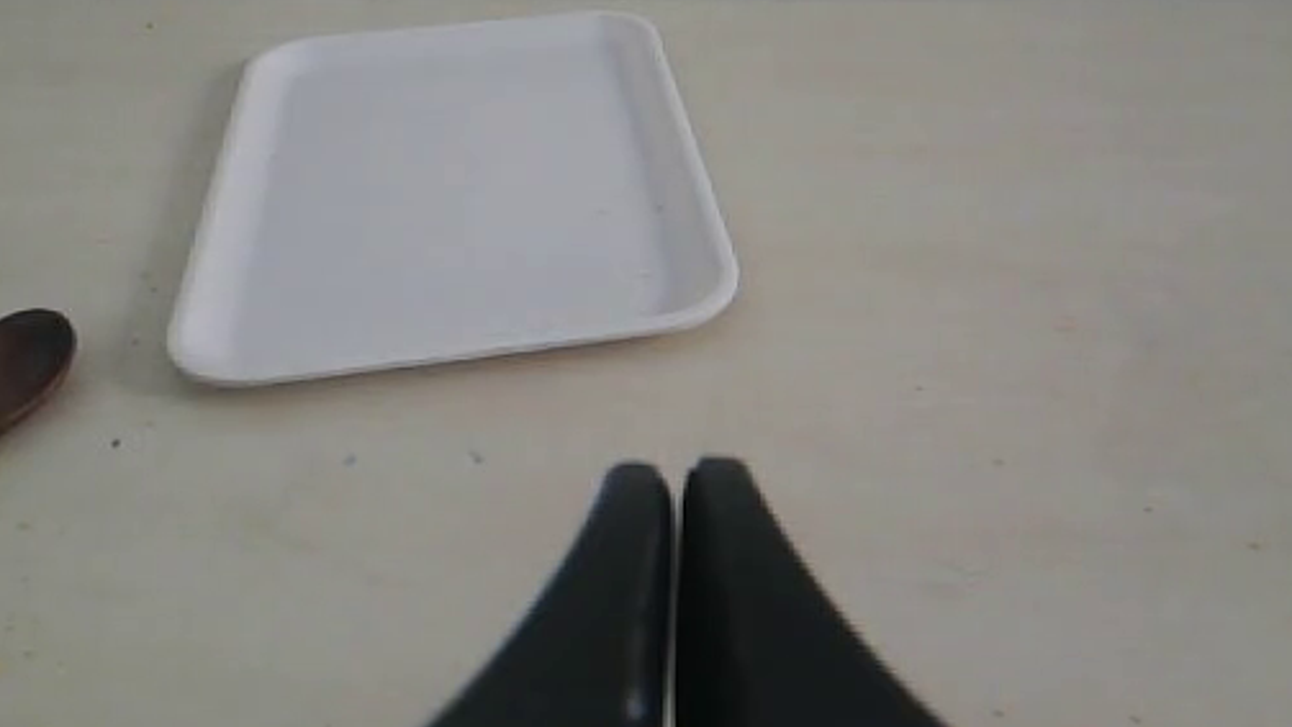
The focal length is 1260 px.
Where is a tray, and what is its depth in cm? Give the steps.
Position in the image: (461, 191)
Edge pixels: (202, 221), (699, 161)
Span in pixels = √((699 − 202)² + (221 − 161)²) = 501 px
Actual span ≈ 19.5 cm
Depth = focal length × actual span ÷ span in pixels = 1260 × 19.5 ÷ 501 = 49.0 cm
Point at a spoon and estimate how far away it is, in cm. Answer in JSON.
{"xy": [8, 371], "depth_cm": 41.6}
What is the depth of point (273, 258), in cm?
48.3
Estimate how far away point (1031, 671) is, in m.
0.323
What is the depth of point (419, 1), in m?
0.683
